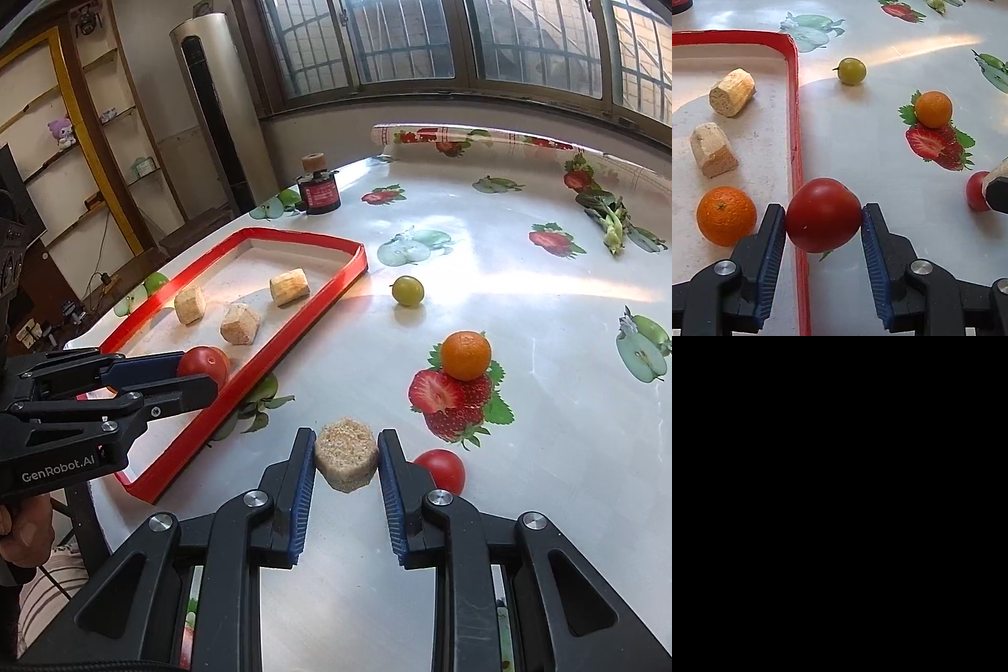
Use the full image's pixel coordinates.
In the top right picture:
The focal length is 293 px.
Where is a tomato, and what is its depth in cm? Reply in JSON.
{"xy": [822, 214], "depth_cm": 11.4}
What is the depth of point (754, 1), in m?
0.378
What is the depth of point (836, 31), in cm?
34.5
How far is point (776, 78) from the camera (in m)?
0.273
